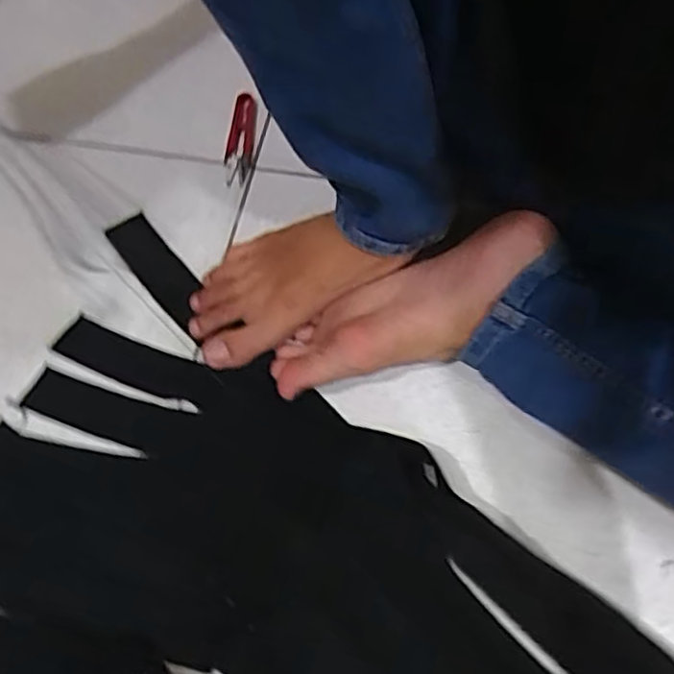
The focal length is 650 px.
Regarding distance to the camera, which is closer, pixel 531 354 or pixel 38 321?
pixel 531 354

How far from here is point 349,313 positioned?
50.0cm

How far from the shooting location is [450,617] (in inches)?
17.28

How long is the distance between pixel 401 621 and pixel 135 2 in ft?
2.399

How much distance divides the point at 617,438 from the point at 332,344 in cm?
21.1

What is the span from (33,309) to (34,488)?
0.154m

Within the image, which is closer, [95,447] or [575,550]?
[575,550]

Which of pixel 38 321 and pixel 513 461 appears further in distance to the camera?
pixel 38 321

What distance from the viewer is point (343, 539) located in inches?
17.83

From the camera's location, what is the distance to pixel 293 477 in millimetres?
476

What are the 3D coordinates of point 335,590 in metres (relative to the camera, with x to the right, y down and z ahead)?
(-0.001, 0.172, 0.440)

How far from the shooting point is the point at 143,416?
525 millimetres

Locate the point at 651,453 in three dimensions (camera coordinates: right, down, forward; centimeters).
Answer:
(20.9, 7.8, 43.1)

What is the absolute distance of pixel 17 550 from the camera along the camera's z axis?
482 mm

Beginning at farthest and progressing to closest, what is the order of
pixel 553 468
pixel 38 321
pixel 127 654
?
pixel 38 321 → pixel 553 468 → pixel 127 654

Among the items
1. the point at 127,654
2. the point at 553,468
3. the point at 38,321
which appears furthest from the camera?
the point at 38,321

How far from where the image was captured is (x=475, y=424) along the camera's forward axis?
497 mm

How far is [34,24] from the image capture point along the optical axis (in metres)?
0.753

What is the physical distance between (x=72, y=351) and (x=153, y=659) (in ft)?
0.831

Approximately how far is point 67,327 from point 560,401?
0.405 meters

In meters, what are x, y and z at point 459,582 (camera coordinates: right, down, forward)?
(0.084, 0.169, 0.447)

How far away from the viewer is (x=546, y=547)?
46.1 cm

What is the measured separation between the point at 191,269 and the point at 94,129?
19.1 cm
